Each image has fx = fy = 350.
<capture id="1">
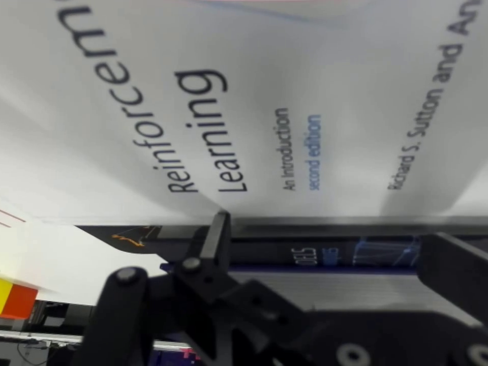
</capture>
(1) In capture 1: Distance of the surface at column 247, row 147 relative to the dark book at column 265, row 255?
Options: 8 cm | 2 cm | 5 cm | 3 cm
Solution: 8 cm
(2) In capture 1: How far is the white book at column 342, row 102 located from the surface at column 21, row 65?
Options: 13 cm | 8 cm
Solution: 8 cm
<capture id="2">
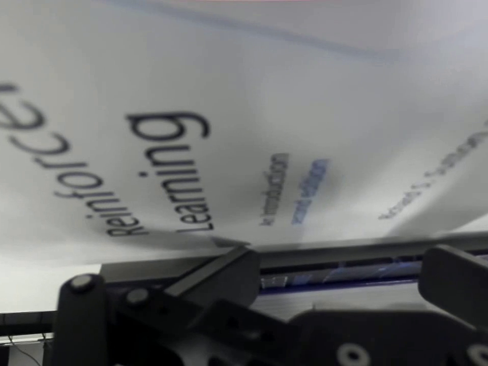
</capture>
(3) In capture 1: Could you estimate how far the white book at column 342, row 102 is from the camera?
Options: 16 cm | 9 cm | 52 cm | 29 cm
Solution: 9 cm
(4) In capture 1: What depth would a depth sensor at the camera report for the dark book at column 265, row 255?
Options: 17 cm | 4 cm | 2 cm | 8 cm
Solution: 17 cm
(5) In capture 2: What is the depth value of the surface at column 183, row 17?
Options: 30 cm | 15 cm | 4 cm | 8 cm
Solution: 4 cm
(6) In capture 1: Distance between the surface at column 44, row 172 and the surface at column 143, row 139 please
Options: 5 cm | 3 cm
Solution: 5 cm
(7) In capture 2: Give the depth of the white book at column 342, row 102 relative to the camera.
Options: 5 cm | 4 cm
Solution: 5 cm
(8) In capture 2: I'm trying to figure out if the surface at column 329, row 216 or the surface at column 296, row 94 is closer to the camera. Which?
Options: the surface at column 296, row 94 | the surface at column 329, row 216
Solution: the surface at column 296, row 94
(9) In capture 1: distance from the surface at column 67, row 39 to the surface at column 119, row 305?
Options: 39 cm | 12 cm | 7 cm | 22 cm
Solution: 7 cm
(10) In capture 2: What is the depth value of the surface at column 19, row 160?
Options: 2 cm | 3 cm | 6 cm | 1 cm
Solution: 6 cm
